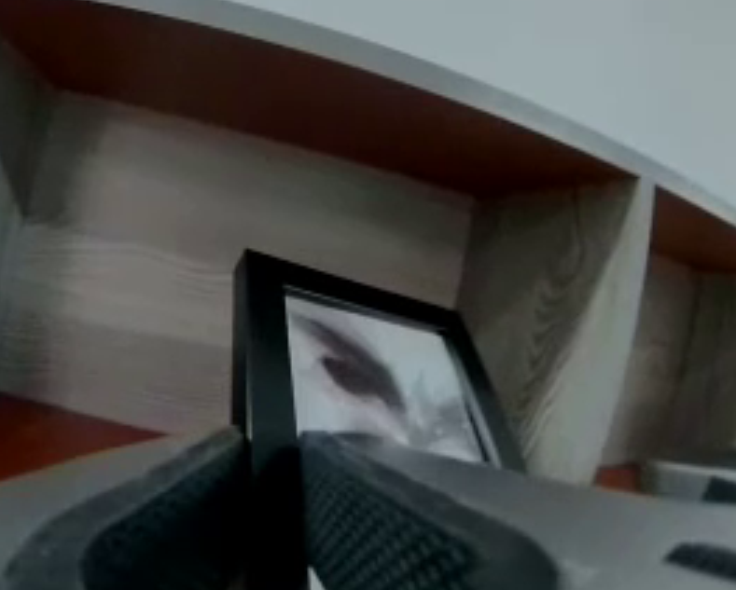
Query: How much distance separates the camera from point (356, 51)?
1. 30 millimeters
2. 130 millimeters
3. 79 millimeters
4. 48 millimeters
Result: 2
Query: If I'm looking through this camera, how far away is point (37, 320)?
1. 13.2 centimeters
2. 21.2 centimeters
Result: 2
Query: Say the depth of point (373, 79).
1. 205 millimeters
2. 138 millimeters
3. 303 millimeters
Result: 2
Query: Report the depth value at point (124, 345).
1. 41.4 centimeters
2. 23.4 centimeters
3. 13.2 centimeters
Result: 2
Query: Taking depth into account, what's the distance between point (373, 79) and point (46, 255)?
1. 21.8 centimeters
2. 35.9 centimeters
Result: 1
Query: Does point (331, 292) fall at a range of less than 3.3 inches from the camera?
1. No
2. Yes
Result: 1
